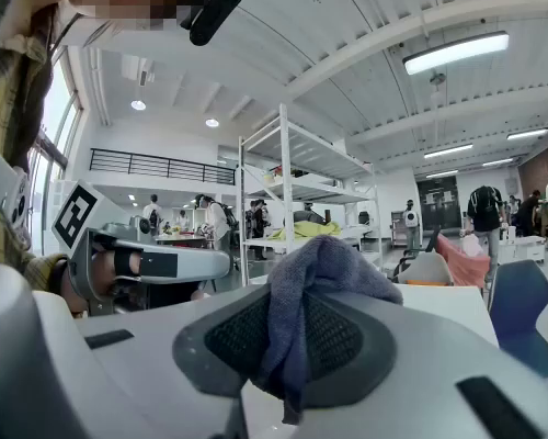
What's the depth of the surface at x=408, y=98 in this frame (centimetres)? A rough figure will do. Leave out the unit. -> 173
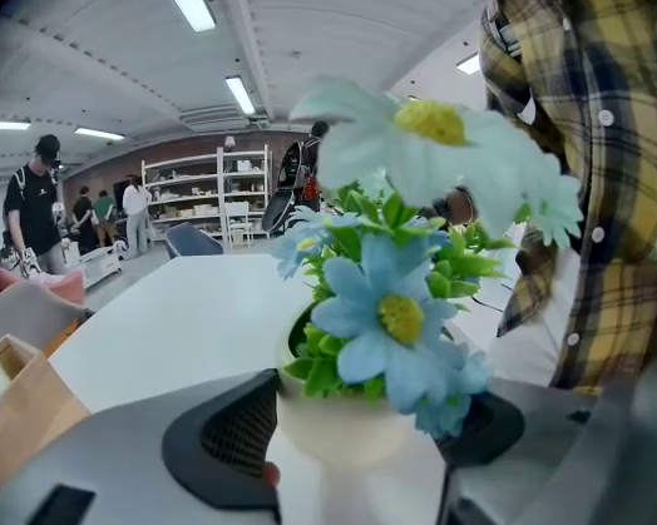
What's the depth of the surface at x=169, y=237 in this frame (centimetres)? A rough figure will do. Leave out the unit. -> 64
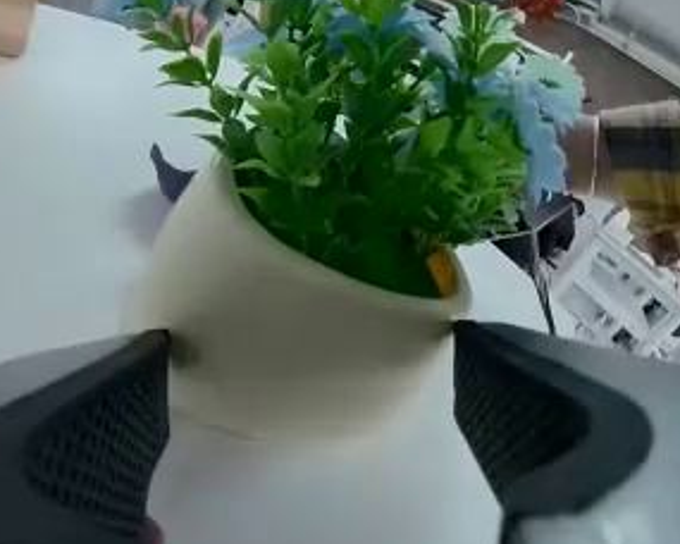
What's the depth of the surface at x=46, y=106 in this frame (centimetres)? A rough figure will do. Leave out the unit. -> 18
